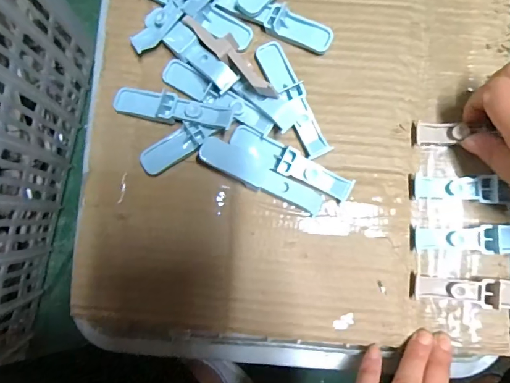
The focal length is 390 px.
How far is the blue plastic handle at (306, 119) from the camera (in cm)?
30.3
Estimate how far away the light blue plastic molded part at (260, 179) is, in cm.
29.5
